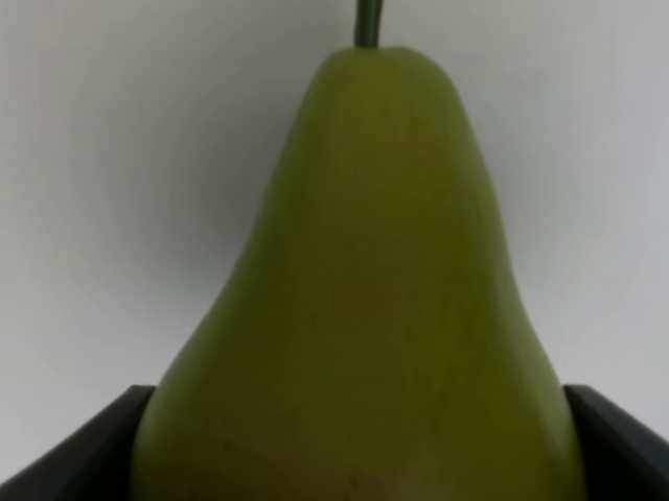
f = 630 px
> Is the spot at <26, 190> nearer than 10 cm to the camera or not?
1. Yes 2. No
2.
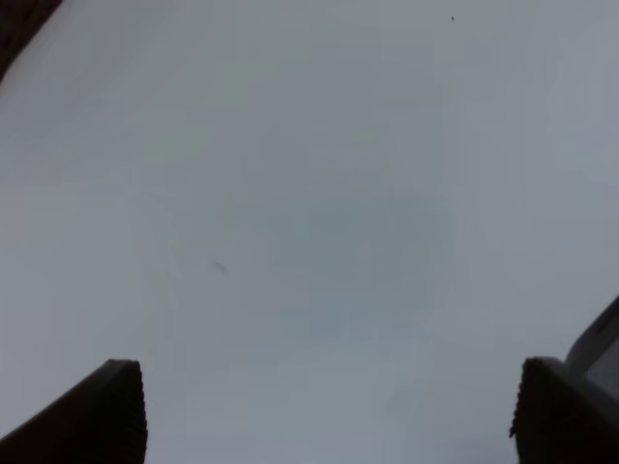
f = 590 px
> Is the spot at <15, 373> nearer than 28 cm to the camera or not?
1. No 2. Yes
1.
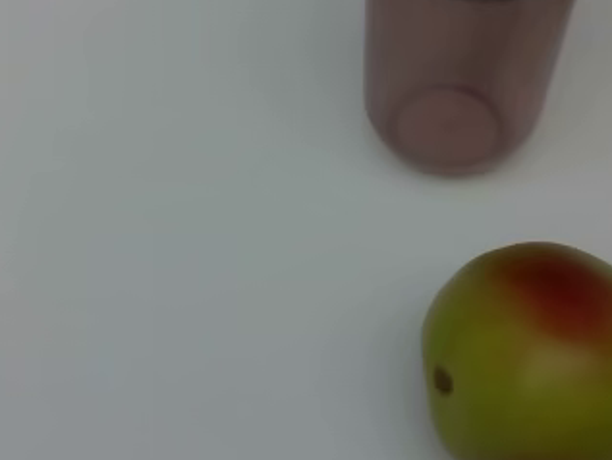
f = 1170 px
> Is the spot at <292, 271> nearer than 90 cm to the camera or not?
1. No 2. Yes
2.
